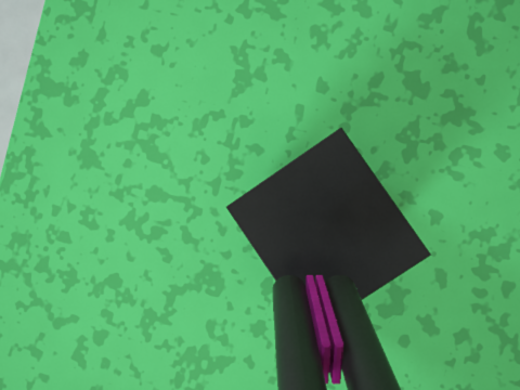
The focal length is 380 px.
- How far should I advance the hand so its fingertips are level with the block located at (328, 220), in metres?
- Roughly 0.025 m.
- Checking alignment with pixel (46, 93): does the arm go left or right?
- Left.
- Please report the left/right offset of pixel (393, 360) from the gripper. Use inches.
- Right 2.1 in.
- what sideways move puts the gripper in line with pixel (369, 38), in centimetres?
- Right 4.2 cm.
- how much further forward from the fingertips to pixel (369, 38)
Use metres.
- Roughly 0.119 m.
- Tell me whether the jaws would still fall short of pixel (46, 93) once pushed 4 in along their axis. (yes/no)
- Yes.
